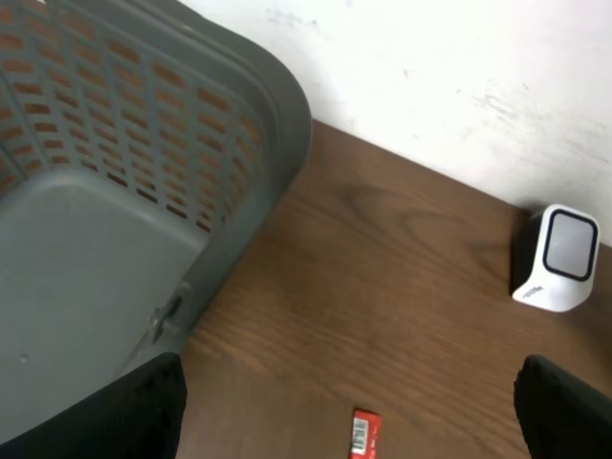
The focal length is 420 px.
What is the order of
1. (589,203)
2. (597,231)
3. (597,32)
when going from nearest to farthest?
(597,32) < (597,231) < (589,203)

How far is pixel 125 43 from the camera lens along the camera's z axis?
0.997ft

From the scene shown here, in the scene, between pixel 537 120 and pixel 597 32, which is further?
pixel 537 120

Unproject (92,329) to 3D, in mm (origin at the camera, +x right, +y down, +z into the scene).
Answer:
(-217, 103, 445)

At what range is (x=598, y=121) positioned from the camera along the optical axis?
1.461 feet

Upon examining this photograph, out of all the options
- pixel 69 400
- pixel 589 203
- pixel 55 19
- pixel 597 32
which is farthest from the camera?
pixel 589 203

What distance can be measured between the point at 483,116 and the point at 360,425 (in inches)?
15.45

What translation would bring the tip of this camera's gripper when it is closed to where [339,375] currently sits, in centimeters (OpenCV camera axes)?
(3.0, 12.9, 36.4)

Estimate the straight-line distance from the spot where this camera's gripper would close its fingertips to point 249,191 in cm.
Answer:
17.2

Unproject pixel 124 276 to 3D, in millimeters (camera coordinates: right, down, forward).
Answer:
(-197, 51, 472)

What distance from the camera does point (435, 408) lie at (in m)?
0.460

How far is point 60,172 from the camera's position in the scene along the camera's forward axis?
0.505m

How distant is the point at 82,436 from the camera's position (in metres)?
0.065

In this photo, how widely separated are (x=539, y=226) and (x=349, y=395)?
1.048 feet

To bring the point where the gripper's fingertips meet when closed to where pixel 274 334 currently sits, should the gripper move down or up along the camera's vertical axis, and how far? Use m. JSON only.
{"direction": "down", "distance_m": 0.083}

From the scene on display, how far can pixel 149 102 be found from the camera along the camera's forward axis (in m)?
0.353

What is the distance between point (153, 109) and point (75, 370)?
26.8cm

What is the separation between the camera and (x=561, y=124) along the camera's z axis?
1.533 feet

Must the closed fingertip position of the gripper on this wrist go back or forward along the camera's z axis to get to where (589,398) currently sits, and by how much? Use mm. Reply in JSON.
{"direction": "back", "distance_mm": 29}

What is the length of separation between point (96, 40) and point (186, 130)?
88mm

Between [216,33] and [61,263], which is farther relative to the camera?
[61,263]

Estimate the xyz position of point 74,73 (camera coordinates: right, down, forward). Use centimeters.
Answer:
(-19.4, -13.2, 36.8)

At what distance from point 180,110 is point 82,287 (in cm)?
24.0

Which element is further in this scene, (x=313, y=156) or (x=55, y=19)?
(x=313, y=156)

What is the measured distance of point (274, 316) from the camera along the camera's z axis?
47.5 cm

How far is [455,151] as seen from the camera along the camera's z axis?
56.4 centimetres

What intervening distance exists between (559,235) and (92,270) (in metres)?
0.555
